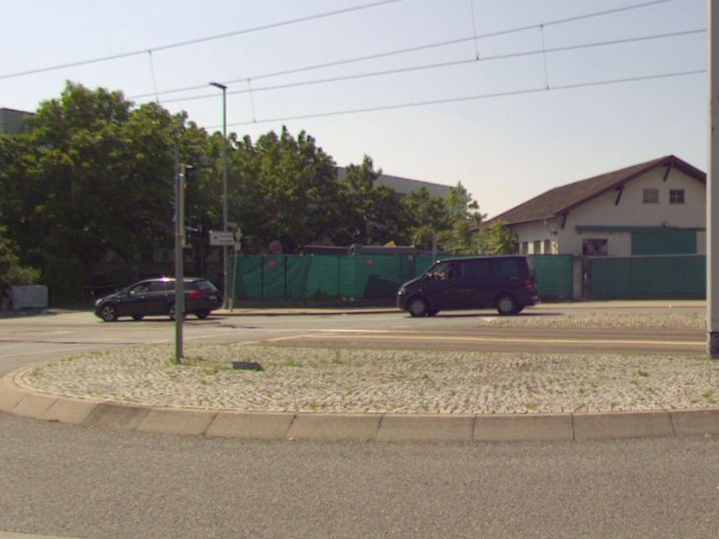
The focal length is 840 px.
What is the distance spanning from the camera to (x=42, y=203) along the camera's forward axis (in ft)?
174

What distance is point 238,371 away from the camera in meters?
10.8

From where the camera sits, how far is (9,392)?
32.4 ft

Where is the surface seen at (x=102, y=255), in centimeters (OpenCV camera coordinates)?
(-1388, -82, 5080)

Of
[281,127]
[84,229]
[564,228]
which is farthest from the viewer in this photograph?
[281,127]

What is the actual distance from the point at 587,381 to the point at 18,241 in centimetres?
4471

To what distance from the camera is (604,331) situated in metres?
18.8

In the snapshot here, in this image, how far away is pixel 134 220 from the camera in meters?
53.2

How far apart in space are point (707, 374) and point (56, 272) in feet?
140

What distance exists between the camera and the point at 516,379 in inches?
348

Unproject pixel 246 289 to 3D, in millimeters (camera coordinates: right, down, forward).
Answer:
(-4552, 837, 37315)

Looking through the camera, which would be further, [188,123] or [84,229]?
[188,123]

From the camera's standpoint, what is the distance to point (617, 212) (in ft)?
147

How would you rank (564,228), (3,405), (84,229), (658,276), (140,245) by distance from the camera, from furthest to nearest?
(140,245), (84,229), (564,228), (658,276), (3,405)

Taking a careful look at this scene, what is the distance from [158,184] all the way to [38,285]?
9.09m

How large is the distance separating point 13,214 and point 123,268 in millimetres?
8897

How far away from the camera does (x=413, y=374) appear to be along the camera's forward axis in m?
9.88

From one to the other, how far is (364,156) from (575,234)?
3102cm

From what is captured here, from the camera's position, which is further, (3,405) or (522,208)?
(522,208)

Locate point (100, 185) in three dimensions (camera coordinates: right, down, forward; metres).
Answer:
(-12.84, -4.24, 46.53)

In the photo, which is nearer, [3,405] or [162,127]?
[3,405]

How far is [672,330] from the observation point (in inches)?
723

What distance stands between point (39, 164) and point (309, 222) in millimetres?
19874
